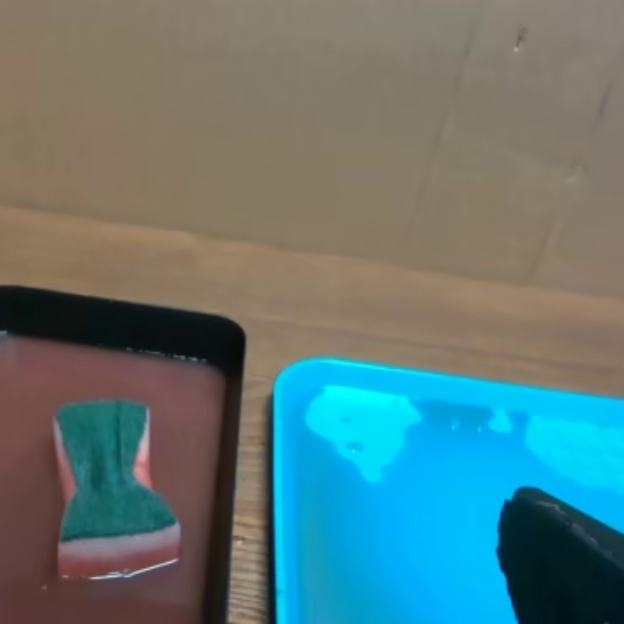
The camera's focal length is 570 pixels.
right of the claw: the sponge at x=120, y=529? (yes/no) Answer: no
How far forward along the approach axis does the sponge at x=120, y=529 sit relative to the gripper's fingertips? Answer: about 4.3 inches
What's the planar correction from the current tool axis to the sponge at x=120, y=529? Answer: left 1.9 inches; down 4.9 inches
